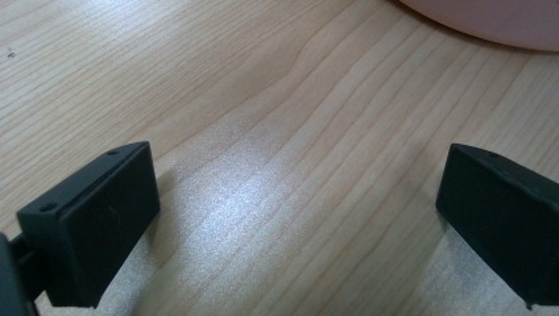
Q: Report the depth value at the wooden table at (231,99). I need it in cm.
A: Approx. 11.5 centimeters.
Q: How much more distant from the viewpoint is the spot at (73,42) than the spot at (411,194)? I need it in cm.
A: Approx. 2.3 centimeters.
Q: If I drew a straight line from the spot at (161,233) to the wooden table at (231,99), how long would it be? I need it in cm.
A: Approx. 5.6 centimeters.
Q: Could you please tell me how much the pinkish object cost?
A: Sorry, the photo can't show that.
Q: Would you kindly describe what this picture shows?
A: Two dark gripper jaws are held open above a light wood-grain surface with a shiny patch of reflected light, and part of a pinkish object with a curved edge shows at the top right.
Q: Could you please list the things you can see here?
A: Gripper jaws, a wood-grain surface, a pinkish rounded object
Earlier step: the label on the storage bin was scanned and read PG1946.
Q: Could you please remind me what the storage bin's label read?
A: PG1946
